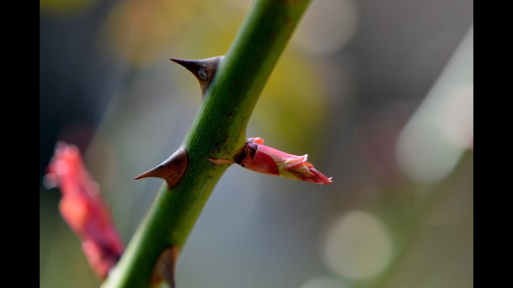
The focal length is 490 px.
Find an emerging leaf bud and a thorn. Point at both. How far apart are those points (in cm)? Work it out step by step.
Emerging leaf bud: pixel (279, 163), depth ≈ 5.6 cm
Thorn: pixel (169, 169), depth ≈ 5.8 cm
Gap in the image plane ≈ 1.3 cm
Depth gap = 5.8 - 5.6 = 0.2 cm
Straight-line distance = √(gap in the image plane² + depth gap²) = √(1.3² + 0.2²) = 1.3 cm
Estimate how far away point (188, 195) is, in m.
0.062
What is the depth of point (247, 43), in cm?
5.1
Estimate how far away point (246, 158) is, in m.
0.057
